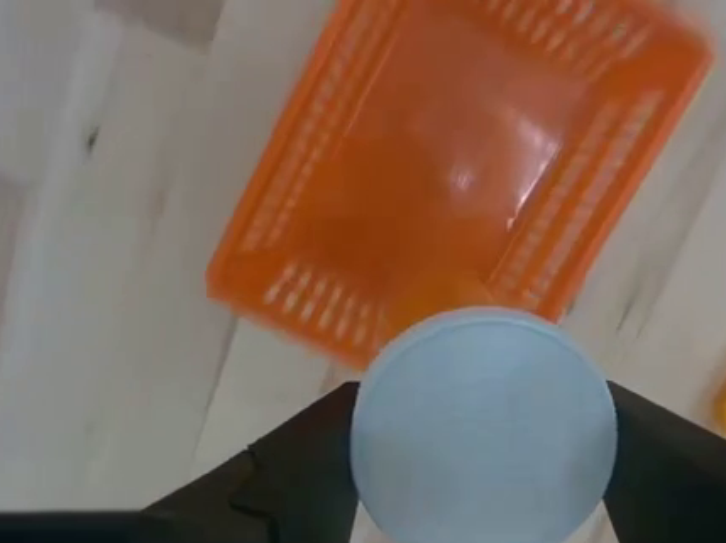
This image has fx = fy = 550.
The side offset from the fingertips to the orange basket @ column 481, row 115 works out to 1.3 centimetres right.
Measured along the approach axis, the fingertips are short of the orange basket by 14.6 centimetres.
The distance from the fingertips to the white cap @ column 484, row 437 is 2.0 centimetres.
